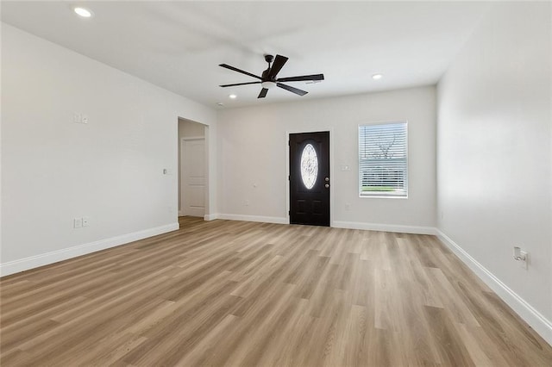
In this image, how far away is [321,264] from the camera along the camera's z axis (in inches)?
126

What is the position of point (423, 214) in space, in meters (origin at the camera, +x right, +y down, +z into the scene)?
(2.95, 0.63, 4.96)

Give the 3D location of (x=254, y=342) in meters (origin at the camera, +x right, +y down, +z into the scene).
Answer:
(-0.14, 1.08, 1.68)

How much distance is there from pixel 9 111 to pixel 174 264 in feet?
8.60

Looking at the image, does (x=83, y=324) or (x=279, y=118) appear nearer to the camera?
(x=83, y=324)

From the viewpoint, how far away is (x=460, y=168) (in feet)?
11.2

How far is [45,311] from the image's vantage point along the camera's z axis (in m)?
2.10

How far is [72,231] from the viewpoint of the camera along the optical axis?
349cm

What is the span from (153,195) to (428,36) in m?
5.07

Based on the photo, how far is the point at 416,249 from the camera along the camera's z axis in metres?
3.88

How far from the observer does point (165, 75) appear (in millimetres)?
4348

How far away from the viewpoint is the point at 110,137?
401 centimetres

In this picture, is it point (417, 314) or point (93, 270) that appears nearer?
point (417, 314)

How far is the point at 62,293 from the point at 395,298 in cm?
321

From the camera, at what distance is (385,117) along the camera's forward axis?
5184mm

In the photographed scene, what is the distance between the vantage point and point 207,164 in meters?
6.48

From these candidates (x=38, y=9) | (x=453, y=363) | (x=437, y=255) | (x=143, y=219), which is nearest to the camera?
(x=453, y=363)

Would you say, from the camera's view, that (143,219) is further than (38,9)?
Yes

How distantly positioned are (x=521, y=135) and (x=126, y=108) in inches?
204

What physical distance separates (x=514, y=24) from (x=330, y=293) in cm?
288

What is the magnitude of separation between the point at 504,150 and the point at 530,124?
41 cm

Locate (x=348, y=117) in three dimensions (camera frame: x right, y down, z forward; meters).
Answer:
(1.59, -1.46, 5.47)

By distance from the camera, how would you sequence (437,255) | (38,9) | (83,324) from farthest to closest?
(437,255) → (38,9) → (83,324)
